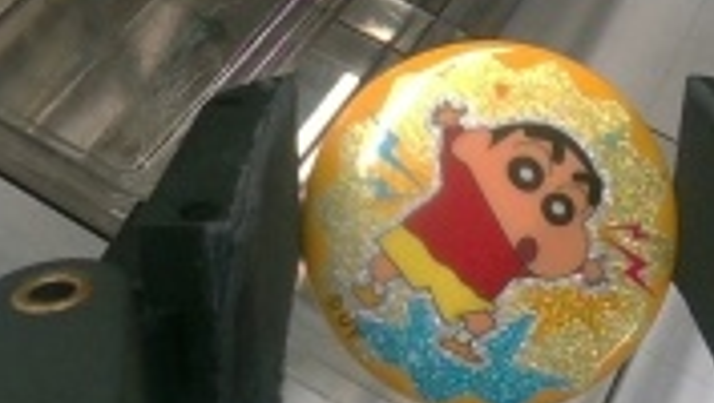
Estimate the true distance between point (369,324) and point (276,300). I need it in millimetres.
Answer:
10mm
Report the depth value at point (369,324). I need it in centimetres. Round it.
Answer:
9cm
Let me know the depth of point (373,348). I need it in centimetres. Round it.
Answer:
9cm
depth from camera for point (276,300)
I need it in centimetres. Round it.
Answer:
9cm
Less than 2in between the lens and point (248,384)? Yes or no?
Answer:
no
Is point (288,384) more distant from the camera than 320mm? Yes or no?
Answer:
no
